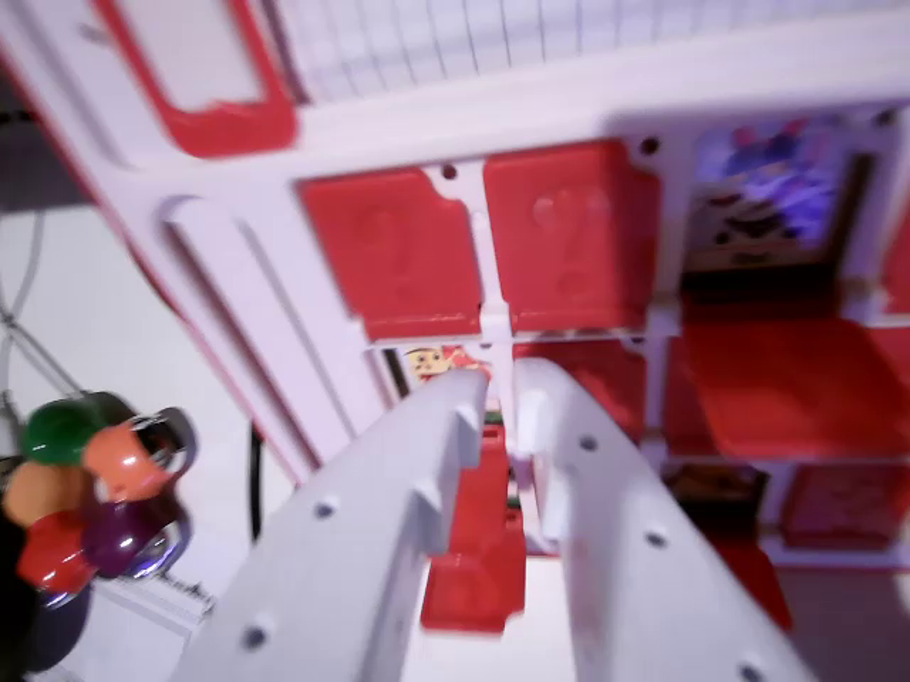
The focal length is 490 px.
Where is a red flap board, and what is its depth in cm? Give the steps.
Position in the image: (573, 212)
Edge pixels: (496, 250), (655, 230)
Size in the image = sqrt((655 - 496)**2 + (250 - 230)**2) = 160 px
True size ~ 2.7 cm
Distance = focal length * true size / size in the image = 490 * 2.7 / 160 = 8.3 cm
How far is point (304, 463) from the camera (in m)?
0.14
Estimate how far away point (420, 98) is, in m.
0.07
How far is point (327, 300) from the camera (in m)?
0.10
